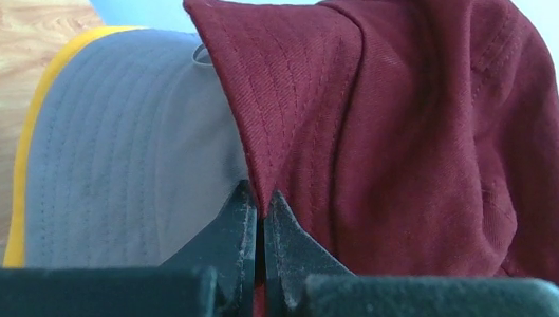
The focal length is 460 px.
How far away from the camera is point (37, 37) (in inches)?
17.78

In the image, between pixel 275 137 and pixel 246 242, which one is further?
pixel 275 137

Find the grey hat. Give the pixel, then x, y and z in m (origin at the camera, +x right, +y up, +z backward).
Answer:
(124, 165), at (-0.052, -0.002, -0.150)

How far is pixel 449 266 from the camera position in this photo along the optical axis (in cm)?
16.7

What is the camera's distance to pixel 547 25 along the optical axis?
69.7 cm

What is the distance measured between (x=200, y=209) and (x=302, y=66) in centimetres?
5.3

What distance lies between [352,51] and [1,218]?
26.3 cm

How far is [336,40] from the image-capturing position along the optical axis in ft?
0.472

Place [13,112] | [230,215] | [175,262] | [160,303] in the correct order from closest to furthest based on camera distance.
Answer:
[160,303]
[175,262]
[230,215]
[13,112]

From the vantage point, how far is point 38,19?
1.545 feet

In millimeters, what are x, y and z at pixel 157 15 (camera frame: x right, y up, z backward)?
(-197, 231, -720)

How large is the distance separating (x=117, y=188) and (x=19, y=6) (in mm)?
403

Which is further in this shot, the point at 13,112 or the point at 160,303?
the point at 13,112

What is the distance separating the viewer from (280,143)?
0.429 ft

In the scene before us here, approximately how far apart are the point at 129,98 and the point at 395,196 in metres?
0.097

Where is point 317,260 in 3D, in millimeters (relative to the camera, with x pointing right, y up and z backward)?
(7, -19, -86)

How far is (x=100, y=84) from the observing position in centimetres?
16.0

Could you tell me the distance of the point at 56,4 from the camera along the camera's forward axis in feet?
1.729
